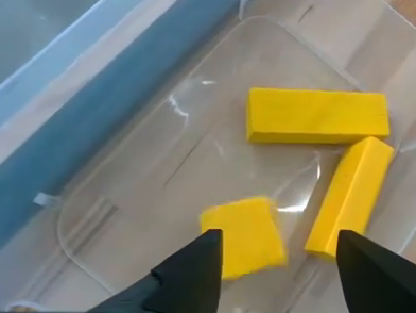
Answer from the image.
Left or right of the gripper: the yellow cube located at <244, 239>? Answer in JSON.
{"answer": "left"}

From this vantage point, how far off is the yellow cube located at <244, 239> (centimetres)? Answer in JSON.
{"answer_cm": 14.5}

